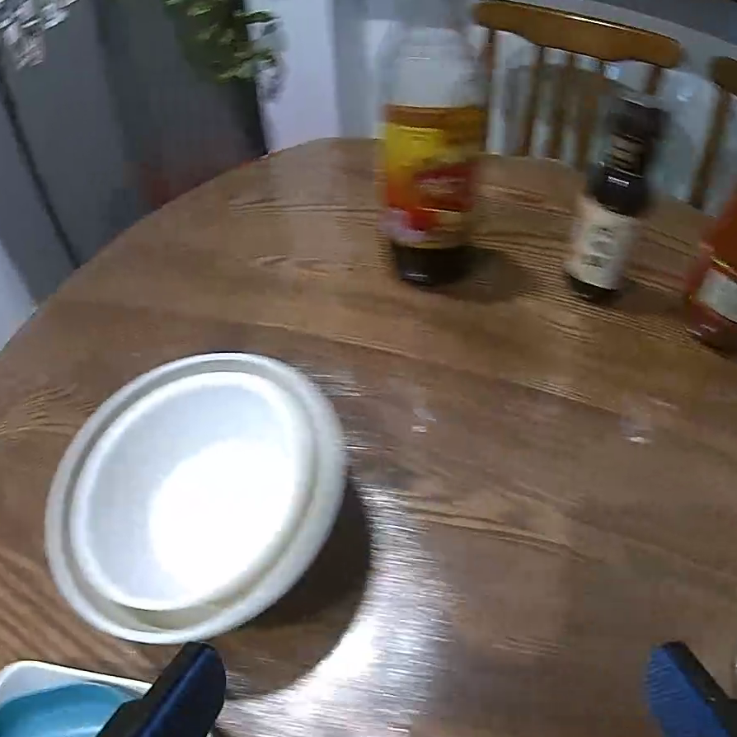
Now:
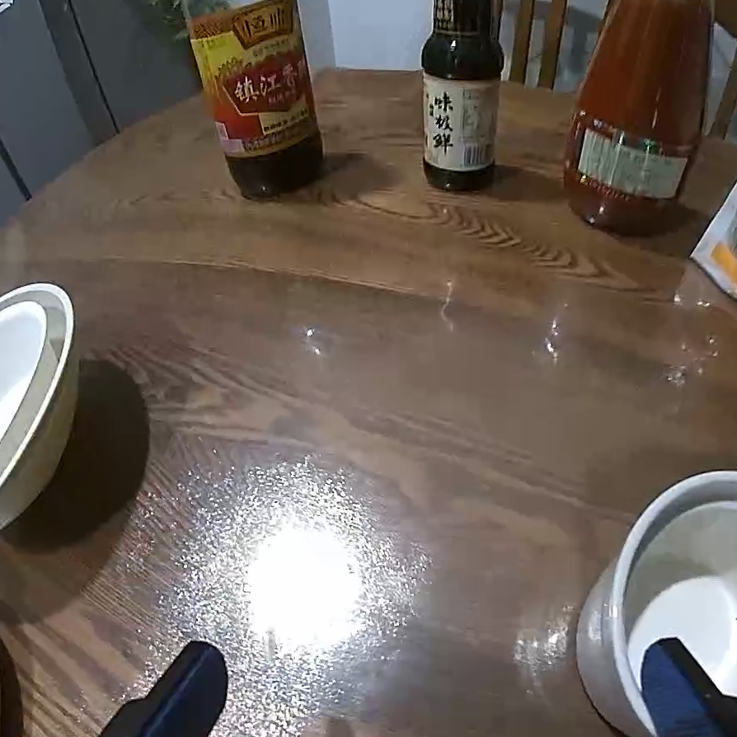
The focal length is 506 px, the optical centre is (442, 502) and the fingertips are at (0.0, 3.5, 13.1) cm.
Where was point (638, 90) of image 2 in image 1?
out of view
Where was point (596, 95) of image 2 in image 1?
[725, 243]
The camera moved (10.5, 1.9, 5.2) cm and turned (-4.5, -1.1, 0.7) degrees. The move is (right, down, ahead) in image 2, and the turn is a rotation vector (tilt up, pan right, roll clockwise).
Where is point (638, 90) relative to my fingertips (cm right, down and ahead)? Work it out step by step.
Match in image 1: out of view, so can't triangulate
Estimated depth ≈ 17.0 cm
Right of the camera ≈ 9.5 cm
Down from the camera ≈ -19.9 cm
Offset = (right, down, depth) - fingertips = (9.5, -19.9, 17.0) - (0.0, 3.5, 13.1) = (9.5, -23.4, 3.9) cm
Between the fingers? no
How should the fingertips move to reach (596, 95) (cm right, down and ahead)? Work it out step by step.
Match in image 1: (725, 243)
Lens distortion: too large to triangulate
Estimated depth ≈ 18.6 cm
Right of the camera ≈ 7.8 cm
Down from the camera ≈ -20.7 cm
Offset = (right, down, depth) - fingertips = (7.8, -20.7, 18.6) - (0.0, 3.5, 13.1) = (7.8, -24.2, 5.5) cm
Between the fingers? no
